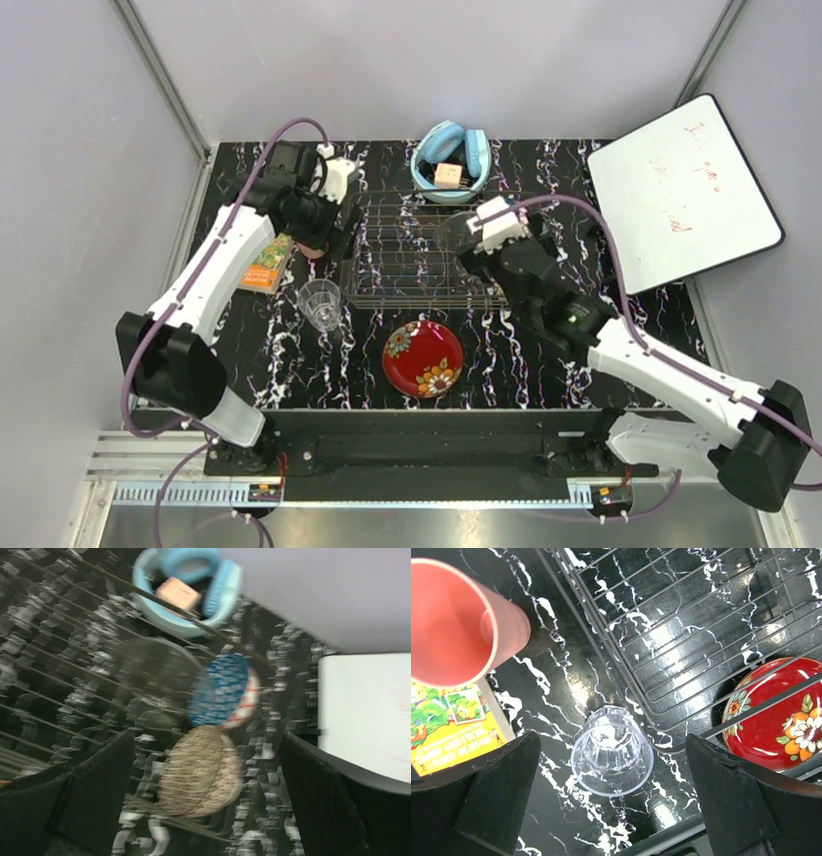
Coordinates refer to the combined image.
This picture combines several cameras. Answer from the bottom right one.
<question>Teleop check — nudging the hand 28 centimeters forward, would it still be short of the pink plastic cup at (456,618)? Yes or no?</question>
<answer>No.</answer>
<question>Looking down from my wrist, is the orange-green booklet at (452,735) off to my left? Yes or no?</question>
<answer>Yes.</answer>
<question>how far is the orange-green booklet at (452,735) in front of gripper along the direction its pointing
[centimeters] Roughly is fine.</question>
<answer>9 centimeters.</answer>
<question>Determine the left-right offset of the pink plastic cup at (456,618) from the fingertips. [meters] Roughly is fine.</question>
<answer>Left: 0.16 meters.</answer>
